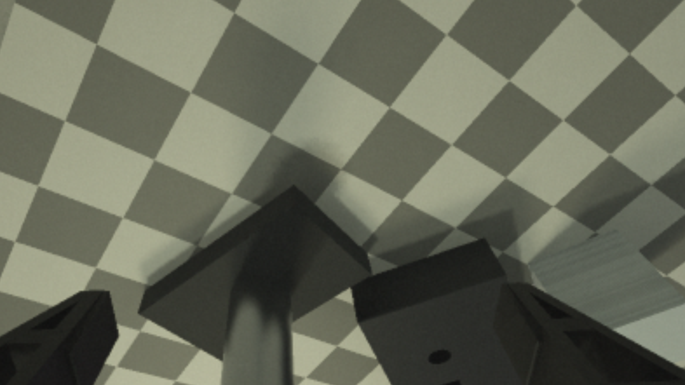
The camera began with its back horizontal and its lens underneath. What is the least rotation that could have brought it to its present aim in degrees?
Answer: 37 degrees
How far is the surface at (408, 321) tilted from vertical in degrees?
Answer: 90 degrees
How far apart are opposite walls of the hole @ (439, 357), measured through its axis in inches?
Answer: 0.5 inches
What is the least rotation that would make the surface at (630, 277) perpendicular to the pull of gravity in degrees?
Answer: 90 degrees
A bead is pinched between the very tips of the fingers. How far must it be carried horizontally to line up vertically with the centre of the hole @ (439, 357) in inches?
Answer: 5.2 inches
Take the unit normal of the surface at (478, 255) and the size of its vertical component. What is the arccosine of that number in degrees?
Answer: 90 degrees
